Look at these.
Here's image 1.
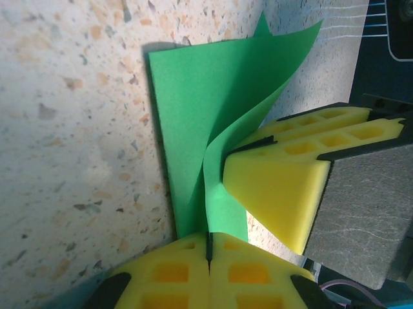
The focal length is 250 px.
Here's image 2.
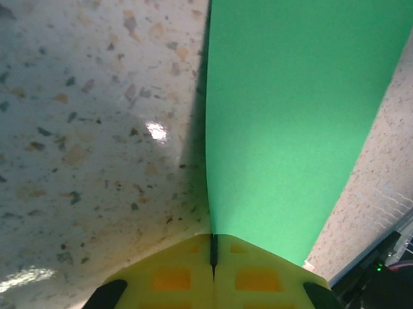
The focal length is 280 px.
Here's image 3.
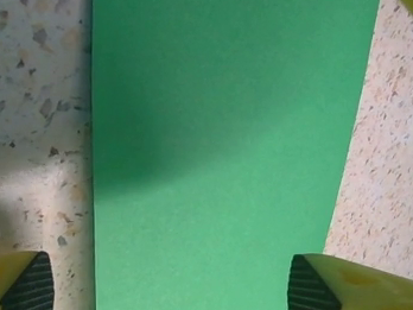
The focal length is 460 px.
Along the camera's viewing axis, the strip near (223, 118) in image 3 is 0.120 m out.
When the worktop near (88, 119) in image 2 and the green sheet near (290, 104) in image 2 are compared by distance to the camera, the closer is the worktop.
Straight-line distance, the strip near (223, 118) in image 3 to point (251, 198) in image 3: 0.034 m.
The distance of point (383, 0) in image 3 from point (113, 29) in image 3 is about 0.099 m.
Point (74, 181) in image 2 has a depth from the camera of 0.064 m.
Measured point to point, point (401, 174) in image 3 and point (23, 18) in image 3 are 0.189 m apart.
